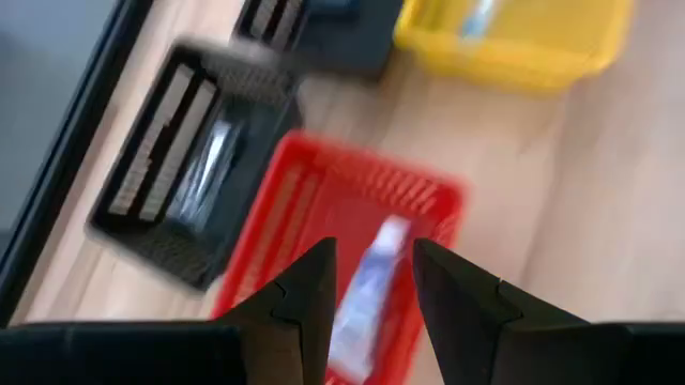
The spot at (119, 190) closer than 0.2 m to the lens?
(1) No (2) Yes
1
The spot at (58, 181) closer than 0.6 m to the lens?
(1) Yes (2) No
1
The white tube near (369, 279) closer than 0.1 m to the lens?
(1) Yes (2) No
2
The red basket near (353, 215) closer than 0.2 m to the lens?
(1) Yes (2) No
2
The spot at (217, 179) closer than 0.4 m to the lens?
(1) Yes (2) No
1
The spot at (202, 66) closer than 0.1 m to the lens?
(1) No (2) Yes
1
